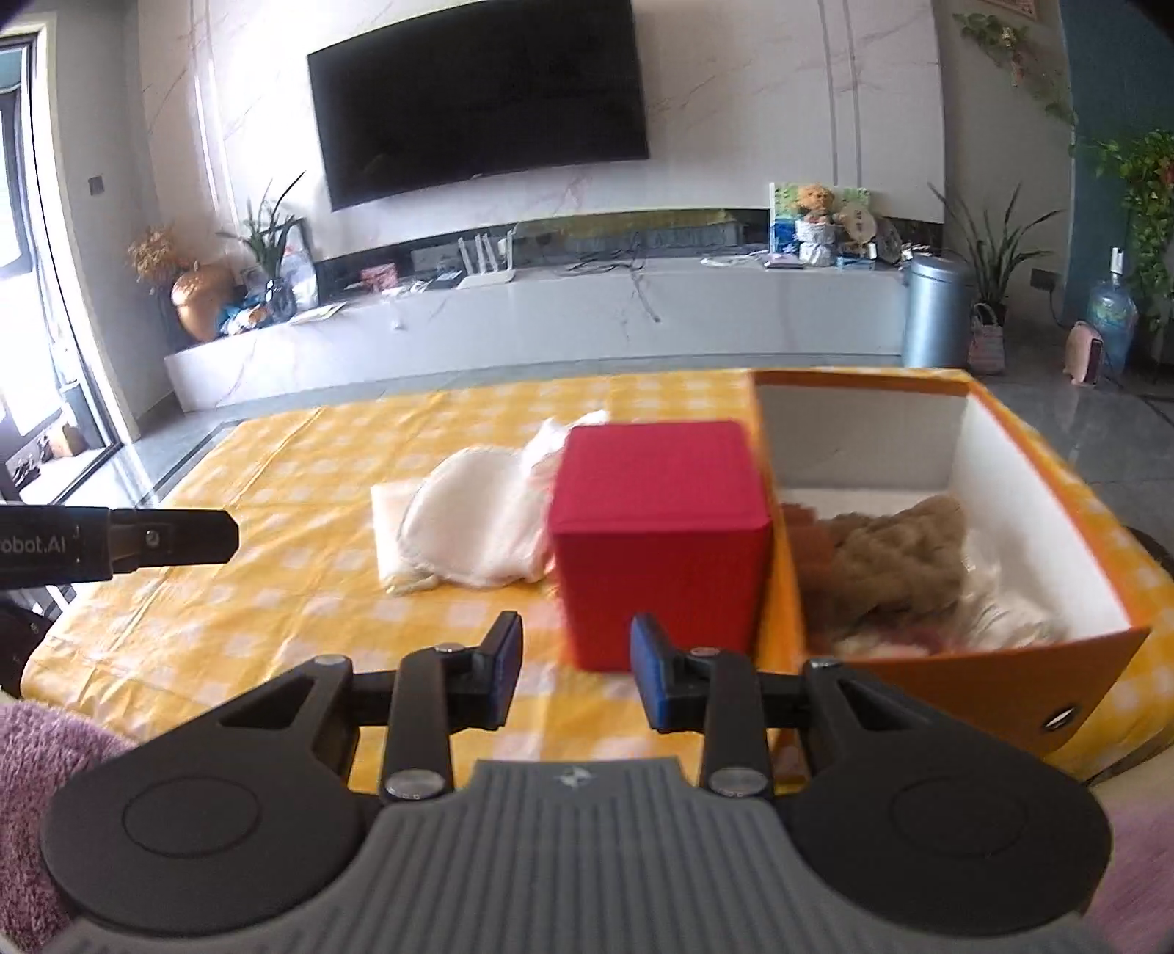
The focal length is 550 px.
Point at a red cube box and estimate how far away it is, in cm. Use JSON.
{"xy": [658, 511], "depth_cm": 28.6}
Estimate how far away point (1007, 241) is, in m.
1.434
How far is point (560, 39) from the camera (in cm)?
136.9
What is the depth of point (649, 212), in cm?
183.3
